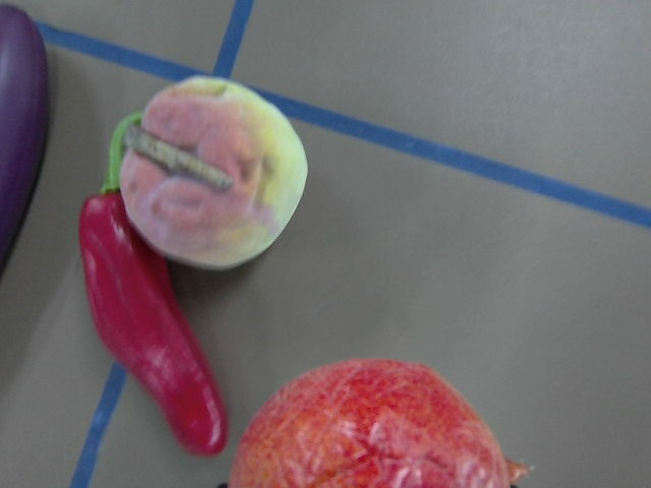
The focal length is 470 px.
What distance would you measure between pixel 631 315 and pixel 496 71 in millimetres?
170

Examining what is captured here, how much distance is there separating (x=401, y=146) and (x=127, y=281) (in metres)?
0.179

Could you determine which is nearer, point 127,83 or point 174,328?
point 174,328

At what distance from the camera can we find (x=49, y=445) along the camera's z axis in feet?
0.925

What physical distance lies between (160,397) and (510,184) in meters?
0.238

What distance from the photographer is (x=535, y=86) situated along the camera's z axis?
0.965ft

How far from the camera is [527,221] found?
0.947ft

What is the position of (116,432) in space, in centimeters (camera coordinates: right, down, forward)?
(-12.5, 11.4, 28.1)

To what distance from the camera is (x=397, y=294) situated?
0.289 metres

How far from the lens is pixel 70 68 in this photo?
300 mm

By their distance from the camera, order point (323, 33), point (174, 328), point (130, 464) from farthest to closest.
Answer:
point (323, 33) → point (130, 464) → point (174, 328)

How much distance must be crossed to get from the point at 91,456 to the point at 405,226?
0.236 meters

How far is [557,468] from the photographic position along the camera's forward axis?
0.279 m

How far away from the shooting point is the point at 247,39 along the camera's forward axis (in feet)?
0.998

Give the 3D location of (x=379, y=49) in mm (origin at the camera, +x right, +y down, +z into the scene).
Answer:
(35, -124, 302)

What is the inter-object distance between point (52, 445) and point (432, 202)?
0.275m

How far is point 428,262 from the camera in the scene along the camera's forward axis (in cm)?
29.0

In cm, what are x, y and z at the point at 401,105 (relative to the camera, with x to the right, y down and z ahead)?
(4.8, -8.7, 29.9)

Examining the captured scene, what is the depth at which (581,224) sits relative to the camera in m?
0.287

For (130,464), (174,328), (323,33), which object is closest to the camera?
(174,328)

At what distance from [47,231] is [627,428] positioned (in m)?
0.372

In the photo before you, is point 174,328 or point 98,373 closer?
point 174,328
